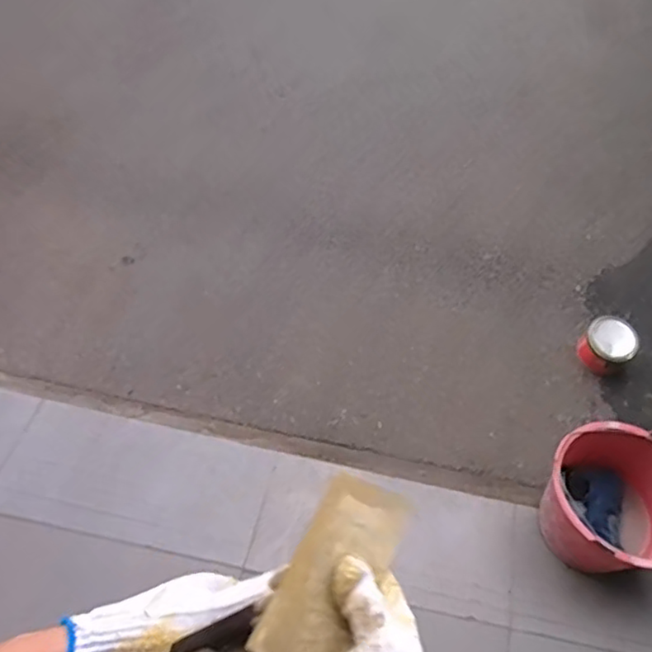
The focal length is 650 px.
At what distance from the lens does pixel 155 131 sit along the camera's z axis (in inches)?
78.20

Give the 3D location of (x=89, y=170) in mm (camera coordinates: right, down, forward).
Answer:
(-647, -425, 1873)

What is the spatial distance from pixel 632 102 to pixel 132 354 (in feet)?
5.565

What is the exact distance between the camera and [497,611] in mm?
1291

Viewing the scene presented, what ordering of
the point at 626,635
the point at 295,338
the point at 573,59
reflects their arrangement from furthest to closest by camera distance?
the point at 573,59 → the point at 295,338 → the point at 626,635

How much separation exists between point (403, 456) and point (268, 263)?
633 millimetres

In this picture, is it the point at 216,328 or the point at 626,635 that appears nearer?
the point at 626,635

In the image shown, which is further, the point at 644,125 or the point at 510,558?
the point at 644,125

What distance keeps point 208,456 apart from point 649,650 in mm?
1053

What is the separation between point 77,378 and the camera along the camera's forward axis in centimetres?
163.4

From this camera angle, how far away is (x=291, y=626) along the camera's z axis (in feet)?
1.338

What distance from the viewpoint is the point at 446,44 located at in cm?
211.0

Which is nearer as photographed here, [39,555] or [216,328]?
[39,555]

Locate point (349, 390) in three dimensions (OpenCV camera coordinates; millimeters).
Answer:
(61, 161, 1581)

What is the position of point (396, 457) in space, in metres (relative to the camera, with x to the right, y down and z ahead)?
(0.172, 0.318, 1.528)

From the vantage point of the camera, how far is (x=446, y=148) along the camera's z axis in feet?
6.426

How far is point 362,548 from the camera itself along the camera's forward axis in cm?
43.8

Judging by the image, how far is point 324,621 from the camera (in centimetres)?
41.7

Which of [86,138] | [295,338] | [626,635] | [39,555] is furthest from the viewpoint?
[86,138]

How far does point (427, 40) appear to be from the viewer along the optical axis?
2128mm

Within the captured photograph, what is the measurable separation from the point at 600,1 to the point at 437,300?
1351mm

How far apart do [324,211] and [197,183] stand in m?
0.375

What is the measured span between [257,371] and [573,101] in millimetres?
1353
